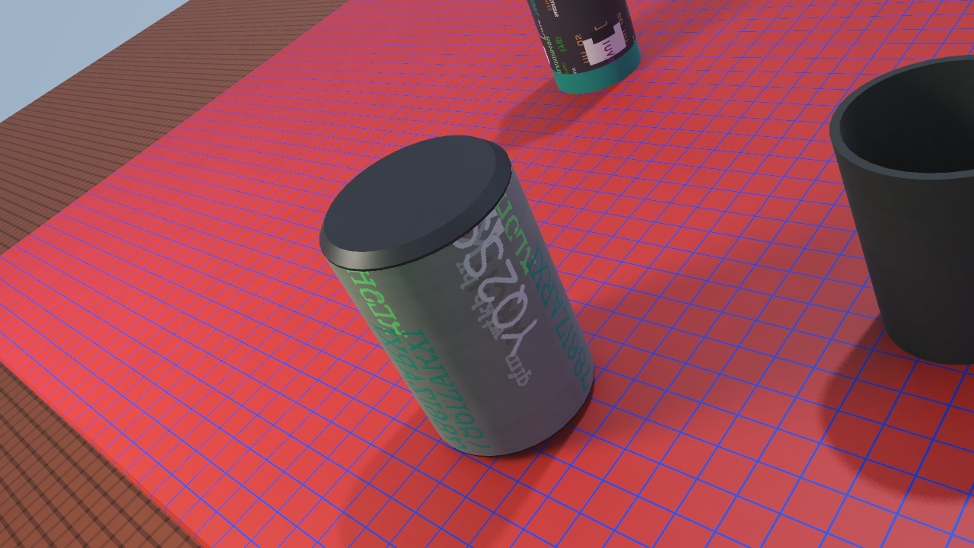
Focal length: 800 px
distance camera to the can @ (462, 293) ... 10 in.
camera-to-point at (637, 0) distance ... 24 in.
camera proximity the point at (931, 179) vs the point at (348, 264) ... The point at (931, 179).
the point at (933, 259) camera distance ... 10 in.
